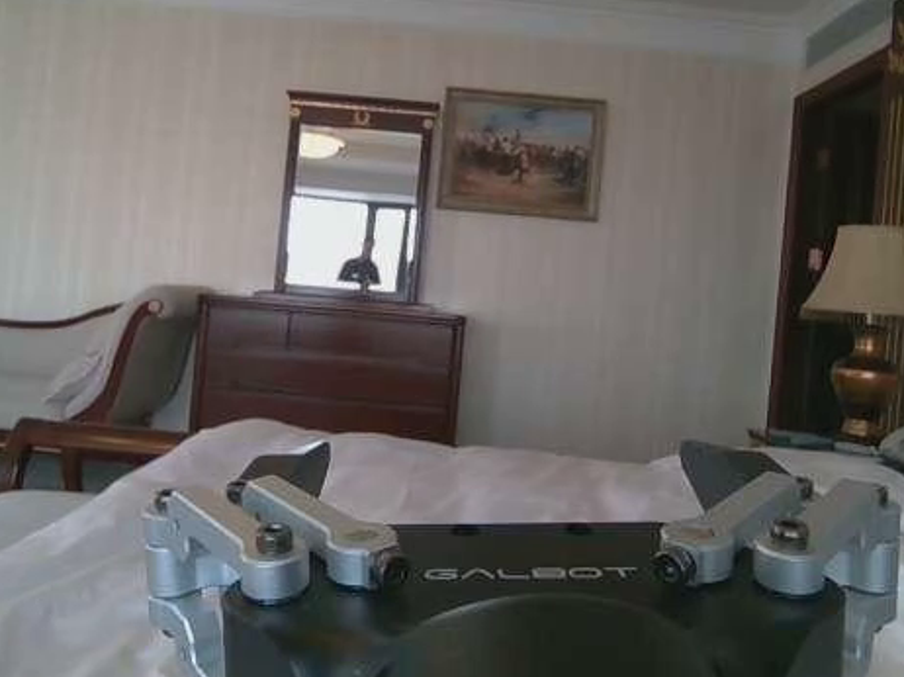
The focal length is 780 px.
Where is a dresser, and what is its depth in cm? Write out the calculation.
Position in the image: (337, 366)
Opposite edges: (196, 359), (460, 373)
Size in pixels = √((460 − 196)² + (373 − 359)²) = 264 px
True size ≈ 111.9 cm
Distance = focal length × true size / size in pixels = 780 × 111.9 / 264 = 330.6 cm
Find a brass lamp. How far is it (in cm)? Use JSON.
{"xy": [873, 278], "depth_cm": 244.4}
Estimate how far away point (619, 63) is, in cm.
380.5
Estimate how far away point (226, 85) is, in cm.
375.4
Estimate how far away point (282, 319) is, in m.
3.284
